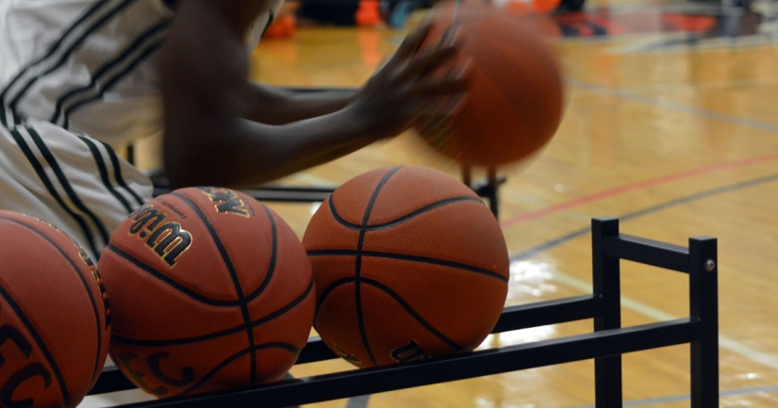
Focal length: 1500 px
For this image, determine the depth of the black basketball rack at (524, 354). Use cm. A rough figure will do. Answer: Estimated at 170 cm.
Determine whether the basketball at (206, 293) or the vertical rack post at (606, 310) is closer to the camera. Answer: The basketball.
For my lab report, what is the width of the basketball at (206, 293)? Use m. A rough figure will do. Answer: Approximately 0.22 m.
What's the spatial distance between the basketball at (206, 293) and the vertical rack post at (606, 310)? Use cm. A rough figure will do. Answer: Roughly 60 cm.
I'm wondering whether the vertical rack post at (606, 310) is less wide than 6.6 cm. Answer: Yes
